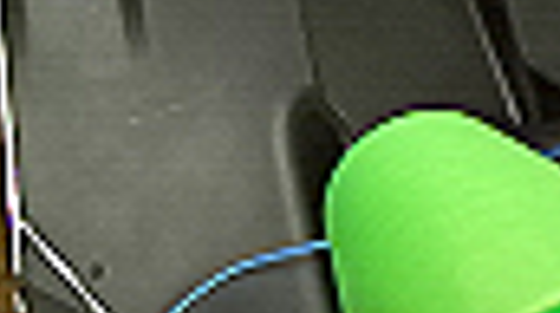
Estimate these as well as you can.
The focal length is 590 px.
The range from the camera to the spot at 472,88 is 534 mm.
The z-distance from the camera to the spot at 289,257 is 411 mm.
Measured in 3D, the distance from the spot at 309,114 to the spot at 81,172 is 167 mm.
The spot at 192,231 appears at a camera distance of 403 mm.
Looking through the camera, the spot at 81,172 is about 396 mm away.
